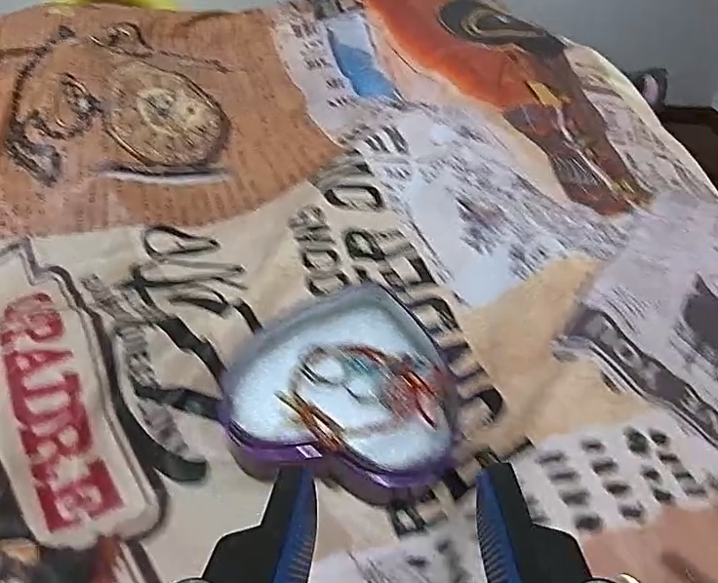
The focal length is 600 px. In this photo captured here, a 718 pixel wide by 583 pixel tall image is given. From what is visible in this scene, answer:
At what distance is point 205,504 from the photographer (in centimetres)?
24.2

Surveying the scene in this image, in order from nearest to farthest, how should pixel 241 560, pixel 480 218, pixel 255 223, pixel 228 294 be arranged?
1. pixel 241 560
2. pixel 228 294
3. pixel 480 218
4. pixel 255 223

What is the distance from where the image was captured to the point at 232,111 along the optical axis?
22.45 inches

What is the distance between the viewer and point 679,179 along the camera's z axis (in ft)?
1.726

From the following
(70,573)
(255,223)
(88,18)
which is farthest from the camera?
(88,18)

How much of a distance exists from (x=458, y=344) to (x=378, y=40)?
515mm

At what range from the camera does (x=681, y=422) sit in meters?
0.237

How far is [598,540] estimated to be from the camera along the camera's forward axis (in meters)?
0.190

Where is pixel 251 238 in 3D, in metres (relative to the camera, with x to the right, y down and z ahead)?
(-0.075, -0.037, 0.412)

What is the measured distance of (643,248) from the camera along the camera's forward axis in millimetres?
365

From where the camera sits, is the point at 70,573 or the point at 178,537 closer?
the point at 70,573

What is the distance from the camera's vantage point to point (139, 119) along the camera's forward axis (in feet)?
1.637

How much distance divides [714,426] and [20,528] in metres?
0.313

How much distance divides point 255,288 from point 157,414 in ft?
0.279

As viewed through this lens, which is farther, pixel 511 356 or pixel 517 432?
pixel 511 356

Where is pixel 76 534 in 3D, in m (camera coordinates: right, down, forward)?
(-0.121, 0.100, 0.217)

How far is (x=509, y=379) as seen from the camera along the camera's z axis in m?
0.273

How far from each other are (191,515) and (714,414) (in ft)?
0.809

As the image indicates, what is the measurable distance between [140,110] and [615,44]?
1.654m

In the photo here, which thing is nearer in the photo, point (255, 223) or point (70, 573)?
point (70, 573)

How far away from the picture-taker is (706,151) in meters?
1.832

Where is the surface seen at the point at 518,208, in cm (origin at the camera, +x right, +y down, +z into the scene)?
(10.4, -5.6, 38.1)

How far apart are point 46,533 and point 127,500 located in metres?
0.041
